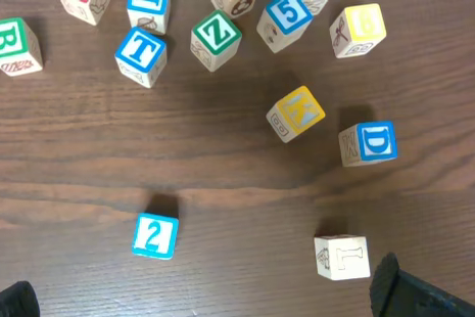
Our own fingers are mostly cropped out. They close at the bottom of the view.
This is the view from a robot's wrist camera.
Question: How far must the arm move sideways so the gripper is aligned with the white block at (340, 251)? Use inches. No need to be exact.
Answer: 4 in right, roughly.

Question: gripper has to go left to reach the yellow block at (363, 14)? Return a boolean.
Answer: False

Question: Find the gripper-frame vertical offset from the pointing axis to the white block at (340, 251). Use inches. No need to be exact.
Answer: The up/down move of the end effector in its own frame that lines it up with the white block at (340, 251) is 3 in down.

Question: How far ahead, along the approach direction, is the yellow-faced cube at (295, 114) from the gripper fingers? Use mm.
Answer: That'd be 188 mm.

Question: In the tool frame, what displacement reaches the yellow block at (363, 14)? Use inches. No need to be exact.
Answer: Move 5 in right, 3 in up and 9 in forward.

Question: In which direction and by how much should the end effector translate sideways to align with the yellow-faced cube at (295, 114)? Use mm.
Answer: Best guess: 75 mm right.

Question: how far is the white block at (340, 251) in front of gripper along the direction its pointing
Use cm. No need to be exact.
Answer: About 14 cm, forward only.

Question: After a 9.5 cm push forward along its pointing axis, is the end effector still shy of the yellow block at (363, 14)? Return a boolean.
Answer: True

